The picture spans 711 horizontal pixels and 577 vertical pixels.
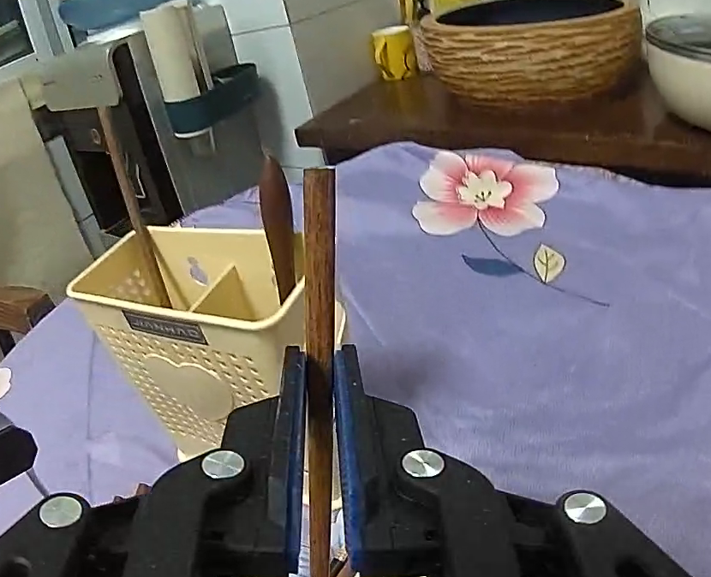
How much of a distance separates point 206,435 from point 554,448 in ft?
0.695

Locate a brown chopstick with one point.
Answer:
(319, 324)

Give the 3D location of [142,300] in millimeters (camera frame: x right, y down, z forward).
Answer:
(-130, 9, 307)

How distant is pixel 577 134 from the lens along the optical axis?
25.94 inches

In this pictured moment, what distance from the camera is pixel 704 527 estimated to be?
217mm

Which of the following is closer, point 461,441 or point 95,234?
point 461,441

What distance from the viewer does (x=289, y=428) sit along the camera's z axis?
94 millimetres

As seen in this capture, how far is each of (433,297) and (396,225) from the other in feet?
0.399

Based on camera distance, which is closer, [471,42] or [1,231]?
[471,42]

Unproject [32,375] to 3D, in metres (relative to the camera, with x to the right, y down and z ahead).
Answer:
(-0.321, 0.097, 0.455)

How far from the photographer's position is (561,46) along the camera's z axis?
63.3cm

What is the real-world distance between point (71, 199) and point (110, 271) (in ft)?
3.123

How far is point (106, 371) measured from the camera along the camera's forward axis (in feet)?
1.451

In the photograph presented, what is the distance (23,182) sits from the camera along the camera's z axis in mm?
961

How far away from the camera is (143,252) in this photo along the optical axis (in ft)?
1.004

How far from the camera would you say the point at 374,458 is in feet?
0.289

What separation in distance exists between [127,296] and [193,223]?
357mm

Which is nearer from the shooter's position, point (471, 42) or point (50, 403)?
point (50, 403)
